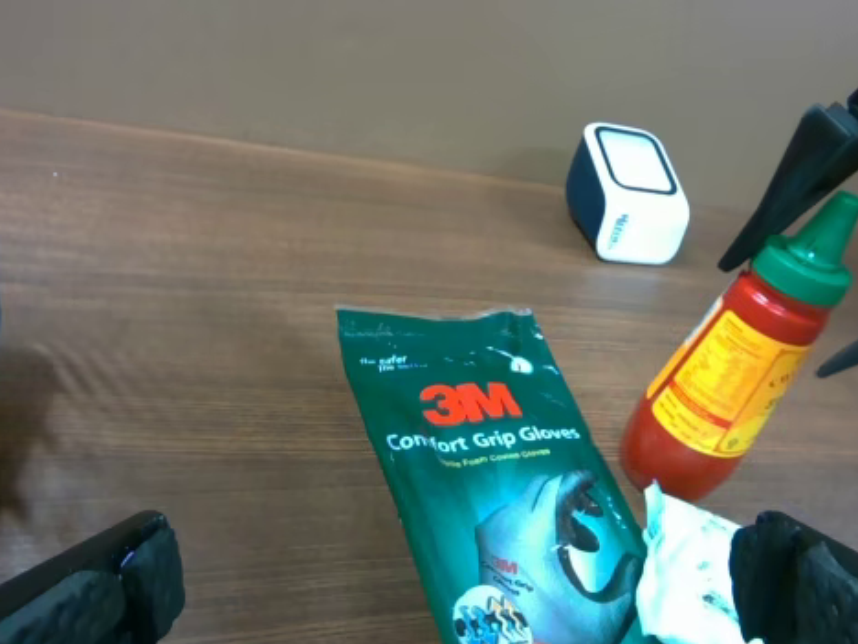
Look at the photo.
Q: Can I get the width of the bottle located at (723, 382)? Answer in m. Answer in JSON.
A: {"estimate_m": 0.049}
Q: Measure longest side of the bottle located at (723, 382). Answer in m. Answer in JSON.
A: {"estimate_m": 0.165}
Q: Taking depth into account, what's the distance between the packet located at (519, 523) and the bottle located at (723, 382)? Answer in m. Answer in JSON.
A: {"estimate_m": 0.120}
